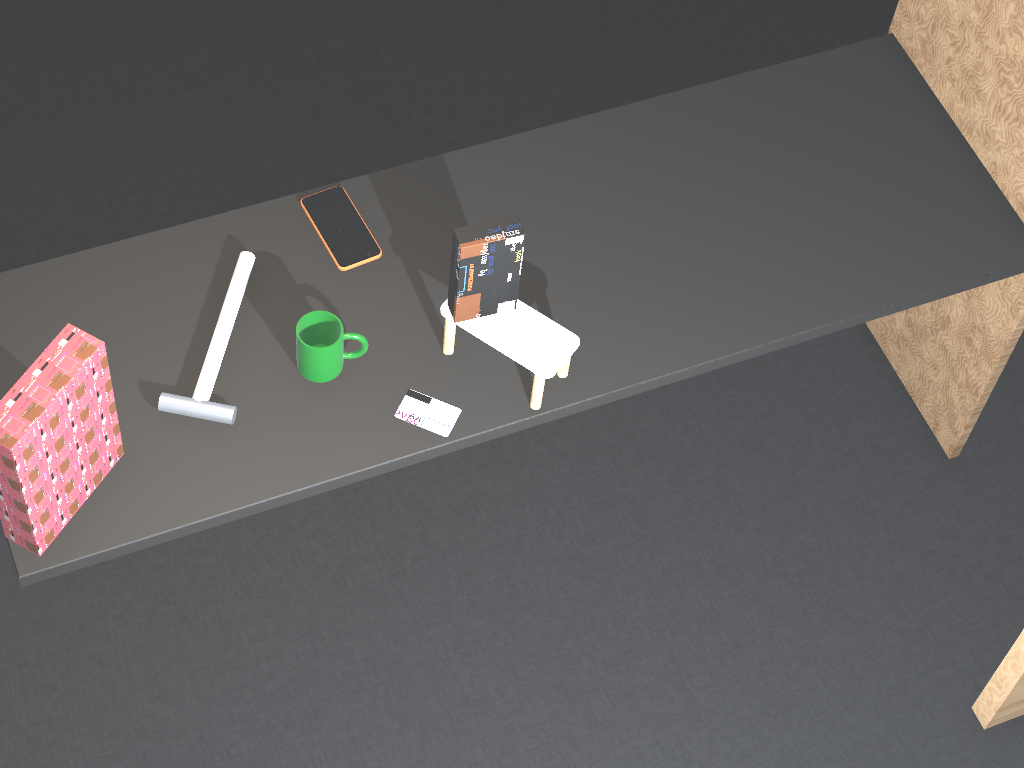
I'm wondering how far the spot at x=171, y=153 is from the phone at x=341, y=228.
a) 1.7 metres b) 3.0 metres c) 1.0 metres d) 5.3 metres
c)
At what distance from the camera does the box at x=485, y=268 appear?
a) 4.0 metres b) 2.7 metres
b)
If I drew a straight line from the hammer at x=214, y=356 to the box at x=485, y=268, how long would it be?
a) 0.7 metres b) 1.2 metres c) 0.4 metres
c)
